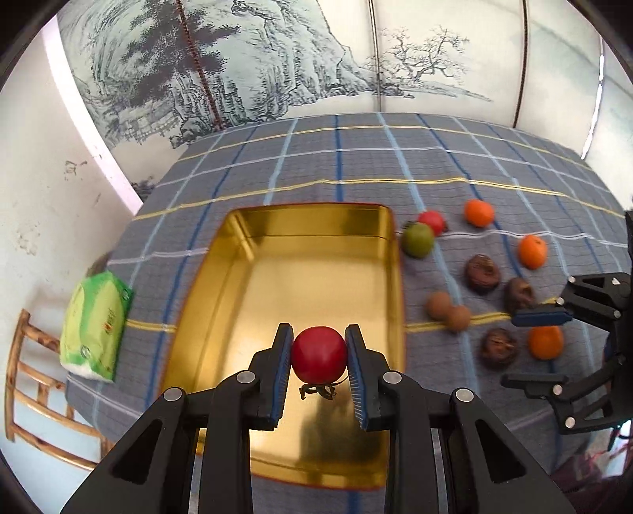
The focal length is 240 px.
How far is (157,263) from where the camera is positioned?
0.295 m

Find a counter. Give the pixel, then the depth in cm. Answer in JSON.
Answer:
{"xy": [356, 166], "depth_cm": 35.8}

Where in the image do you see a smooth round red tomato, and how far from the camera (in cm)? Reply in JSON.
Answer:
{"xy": [319, 353], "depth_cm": 10.1}

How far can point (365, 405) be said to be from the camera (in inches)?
2.60

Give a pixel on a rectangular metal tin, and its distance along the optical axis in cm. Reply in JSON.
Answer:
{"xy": [301, 285], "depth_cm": 24.4}

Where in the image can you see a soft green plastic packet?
(95, 328)

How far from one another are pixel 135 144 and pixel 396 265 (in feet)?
3.104

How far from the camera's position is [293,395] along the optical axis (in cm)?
18.1

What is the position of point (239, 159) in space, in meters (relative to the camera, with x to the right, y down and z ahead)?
(-0.157, -0.216, 0.436)

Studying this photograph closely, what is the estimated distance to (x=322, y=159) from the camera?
383 millimetres

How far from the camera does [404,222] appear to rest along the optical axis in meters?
0.273

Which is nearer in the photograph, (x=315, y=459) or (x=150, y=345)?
(x=315, y=459)

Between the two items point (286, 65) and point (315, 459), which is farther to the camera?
point (286, 65)

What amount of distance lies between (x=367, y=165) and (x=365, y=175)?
0.029m

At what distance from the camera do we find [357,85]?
55.0 cm

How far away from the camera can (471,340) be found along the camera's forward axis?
181 mm

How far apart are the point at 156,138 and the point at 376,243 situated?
2.714 feet

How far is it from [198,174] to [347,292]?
0.403 meters

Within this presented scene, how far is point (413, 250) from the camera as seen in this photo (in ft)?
0.745

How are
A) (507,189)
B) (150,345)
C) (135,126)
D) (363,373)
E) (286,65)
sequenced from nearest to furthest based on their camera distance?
(363,373), (150,345), (507,189), (286,65), (135,126)

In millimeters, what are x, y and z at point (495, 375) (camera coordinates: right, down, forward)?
(158, 96, 157)
